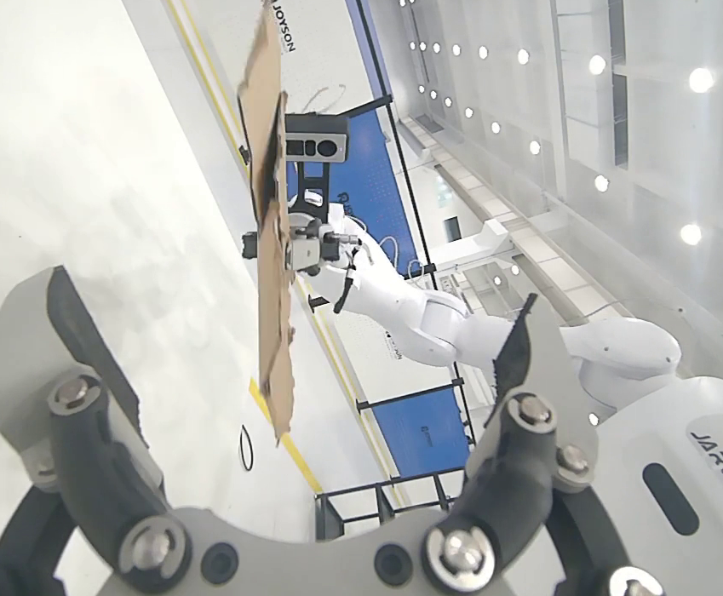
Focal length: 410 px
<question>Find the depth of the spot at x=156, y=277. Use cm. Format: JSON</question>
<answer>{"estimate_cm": 43.7}</answer>
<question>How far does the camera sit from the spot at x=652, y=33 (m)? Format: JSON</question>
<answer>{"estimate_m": 3.595}</answer>
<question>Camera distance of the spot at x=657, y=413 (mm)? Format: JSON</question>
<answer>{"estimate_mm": 463}</answer>
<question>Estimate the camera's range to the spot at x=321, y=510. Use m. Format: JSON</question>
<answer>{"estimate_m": 2.484}</answer>
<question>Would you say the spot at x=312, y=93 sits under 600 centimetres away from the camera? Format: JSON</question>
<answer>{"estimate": true}</answer>
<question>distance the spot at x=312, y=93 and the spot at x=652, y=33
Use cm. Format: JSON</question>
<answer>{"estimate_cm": 315.4}</answer>
